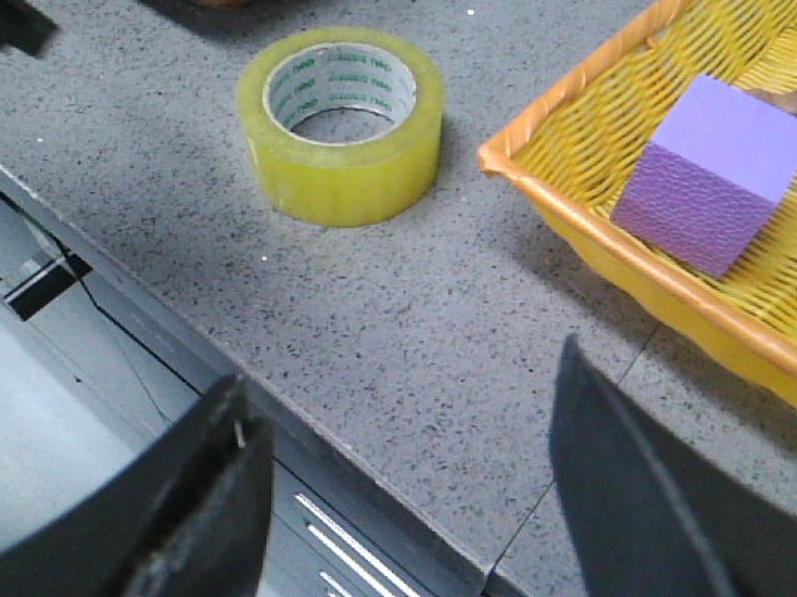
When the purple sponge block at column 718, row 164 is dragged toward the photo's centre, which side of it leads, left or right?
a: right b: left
b
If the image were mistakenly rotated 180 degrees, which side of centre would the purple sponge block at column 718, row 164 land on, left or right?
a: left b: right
a
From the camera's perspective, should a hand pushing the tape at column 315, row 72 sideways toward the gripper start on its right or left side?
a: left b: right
a
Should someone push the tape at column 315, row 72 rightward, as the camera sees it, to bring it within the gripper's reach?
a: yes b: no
a
